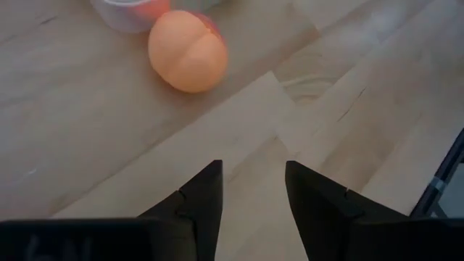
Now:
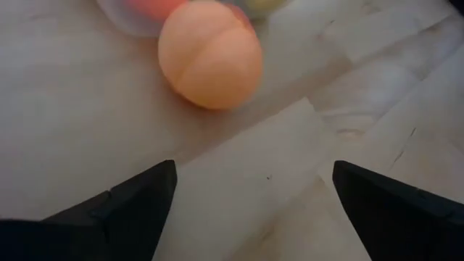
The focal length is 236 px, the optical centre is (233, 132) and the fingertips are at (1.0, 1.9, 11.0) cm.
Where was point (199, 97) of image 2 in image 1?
[183, 86]
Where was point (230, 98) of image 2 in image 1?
[205, 86]
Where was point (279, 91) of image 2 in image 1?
[248, 68]
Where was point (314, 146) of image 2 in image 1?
[274, 112]
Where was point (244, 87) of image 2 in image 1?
[214, 77]
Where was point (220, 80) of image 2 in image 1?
[195, 75]
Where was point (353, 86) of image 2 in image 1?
[316, 55]
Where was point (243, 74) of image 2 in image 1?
[214, 66]
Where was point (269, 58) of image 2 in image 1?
[241, 37]
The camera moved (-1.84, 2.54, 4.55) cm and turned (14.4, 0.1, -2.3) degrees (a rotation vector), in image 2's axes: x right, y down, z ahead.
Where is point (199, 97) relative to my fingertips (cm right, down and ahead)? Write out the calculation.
In image 1: (183, 86)
Lens distortion: small
Without the rotation = (183, 86) rotated by (-14.4, -0.1, 2.3) degrees = (184, 144)
Shift in y = 144 - 97 = 47 px
Pixels from centre = 144 - 132 = 12 px
Depth = (focal length × move down - pixels from centre × move ahead) / shift = (236 × 2.54 - 12 × 4.55) / 47 = (599.44 - 54.6) / 47 = 544.84 / 47 = 11.6 cm
Right of the camera = (x - centre x) × depth / focal length = (199 - 233) × 11.6 / 236 = -1.7 cm
Down from the camera = (y - centre y) × depth / focal length = (97 - 132) × 11.6 / 236 = -1.7 cm
From the fingertips = (right, down, depth) - fingertips = (-1.7, -1.7, 11.6) - (1.0, 1.9, 11.0) = (-2.7, -3.6, 0.6) cm
Between the fingers? no
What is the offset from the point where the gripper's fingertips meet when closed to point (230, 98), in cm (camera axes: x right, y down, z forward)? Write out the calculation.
In image 1: (205, 86)
Lens distortion: small
Without the rotation = (205, 86) rotated by (-14.4, -0.1, 2.3) degrees = (206, 145)
Shift in y = 145 - 98 = 47 px
Pixels from centre = 145 - 132 = 13 px
Depth = (focal length × move down - pixels from centre × move ahead) / shift = (236 × 2.54 - 13 × 4.55) / 47 = (599.44 - 59.15) / 47 = 540.29 / 47 = 11.5 cm
Right of the camera = (x - centre x) × depth / focal length = (230 - 233) × 11.5 / 236 = -0.1 cm
Down from the camera = (y - centre y) × depth / focal length = (98 - 132) × 11.5 / 236 = -1.7 cm
From the fingertips = (right, down, depth) - fingertips = (-0.1, -1.7, 11.5) - (1.0, 1.9, 11.0) = (-1.1, -3.6, 0.5) cm
Between the fingers? no
